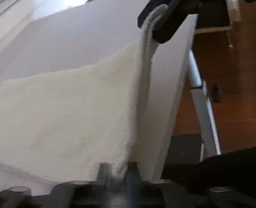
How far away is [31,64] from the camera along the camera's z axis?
16.76 inches

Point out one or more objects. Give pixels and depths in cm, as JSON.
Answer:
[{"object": "cream folded towel", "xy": [59, 116], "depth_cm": 27.9}, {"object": "pale wooden table", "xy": [85, 29], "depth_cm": 44.6}]

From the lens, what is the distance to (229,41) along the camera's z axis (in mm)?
1512

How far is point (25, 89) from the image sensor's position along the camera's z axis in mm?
346

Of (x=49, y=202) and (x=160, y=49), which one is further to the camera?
(x=160, y=49)

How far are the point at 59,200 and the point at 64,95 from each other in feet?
0.723

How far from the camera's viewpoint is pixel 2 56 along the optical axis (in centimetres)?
52.5

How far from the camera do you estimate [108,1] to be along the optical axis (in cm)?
51.1

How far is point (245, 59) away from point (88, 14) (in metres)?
1.096

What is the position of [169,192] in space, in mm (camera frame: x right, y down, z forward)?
(16, 33, 103)

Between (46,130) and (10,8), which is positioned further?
(10,8)

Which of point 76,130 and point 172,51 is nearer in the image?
point 76,130

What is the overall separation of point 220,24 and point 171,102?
125.2 centimetres

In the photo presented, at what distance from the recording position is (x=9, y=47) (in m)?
0.545

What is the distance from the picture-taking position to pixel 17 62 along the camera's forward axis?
462 mm

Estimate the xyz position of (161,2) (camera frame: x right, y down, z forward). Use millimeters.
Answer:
(24, -71, 188)

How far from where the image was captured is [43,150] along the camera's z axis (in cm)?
24.9
